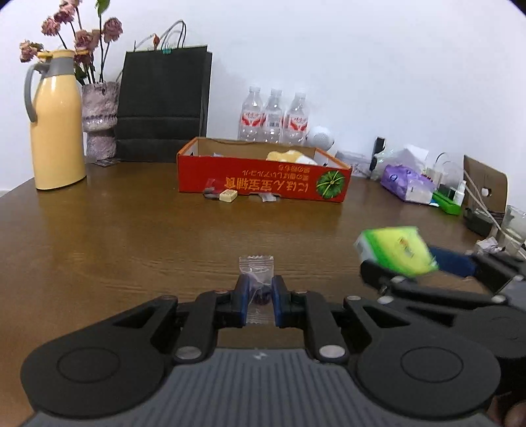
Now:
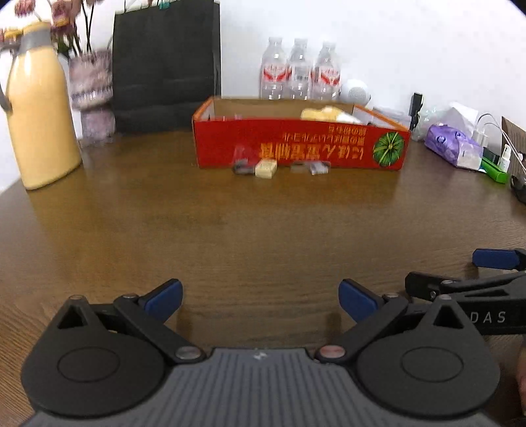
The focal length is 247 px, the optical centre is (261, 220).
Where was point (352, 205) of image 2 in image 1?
[287, 223]
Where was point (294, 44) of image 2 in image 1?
[270, 94]
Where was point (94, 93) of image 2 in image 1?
[101, 119]
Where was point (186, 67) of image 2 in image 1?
[178, 108]
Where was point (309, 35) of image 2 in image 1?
[283, 86]
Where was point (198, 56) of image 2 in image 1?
[189, 100]
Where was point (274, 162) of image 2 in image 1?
[235, 190]
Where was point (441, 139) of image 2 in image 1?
[393, 177]
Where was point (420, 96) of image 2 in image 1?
[382, 140]
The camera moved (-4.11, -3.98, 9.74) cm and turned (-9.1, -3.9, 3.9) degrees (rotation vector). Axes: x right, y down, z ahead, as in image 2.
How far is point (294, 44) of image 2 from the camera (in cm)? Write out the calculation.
Same point in image 1: (270, 94)
Lens distortion: too large to triangulate
Depth ≈ 49.9 cm
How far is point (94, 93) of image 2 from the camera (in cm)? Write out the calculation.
Same point in image 1: (101, 119)
Lens distortion: too large to triangulate
Depth ≈ 43.9 cm
